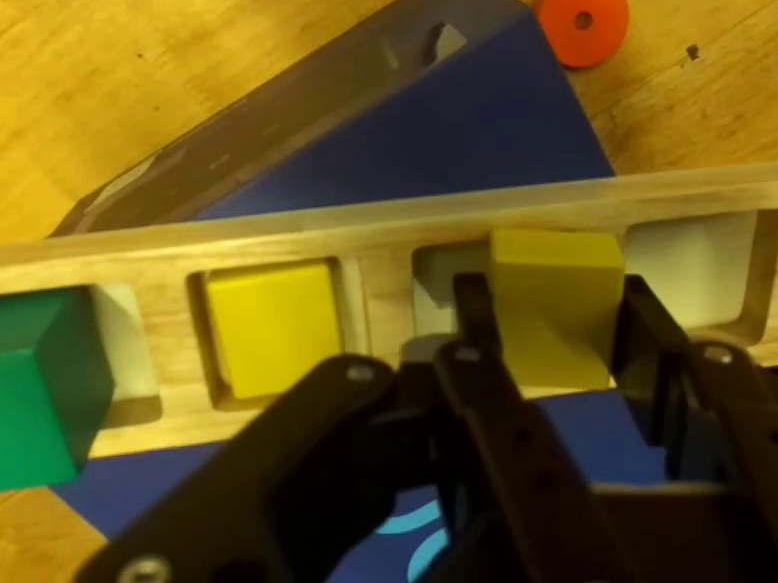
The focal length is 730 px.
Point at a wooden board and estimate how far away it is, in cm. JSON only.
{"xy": [142, 266], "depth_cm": 16.0}
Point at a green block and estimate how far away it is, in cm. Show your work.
Location: (13, 379)
Edges: (0, 297), (28, 486)
Size in pixels = √((28 - 0)² + (486 - 297)²) = 191 px
True size ≈ 4.0 cm
Depth = focal length × true size / size in pixels = 730 × 4.0 / 191 = 15.3 cm
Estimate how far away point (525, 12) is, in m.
0.162
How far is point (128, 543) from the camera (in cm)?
8.4
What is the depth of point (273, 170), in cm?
16.8
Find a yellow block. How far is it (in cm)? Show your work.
Location: (271, 301)
Edges: (214, 338), (337, 317)
Size in pixels = √((337 - 214)² + (338 - 317)²) = 125 px
True size ≈ 2.9 cm
Depth = focal length × true size / size in pixels = 730 × 2.9 / 125 = 16.9 cm
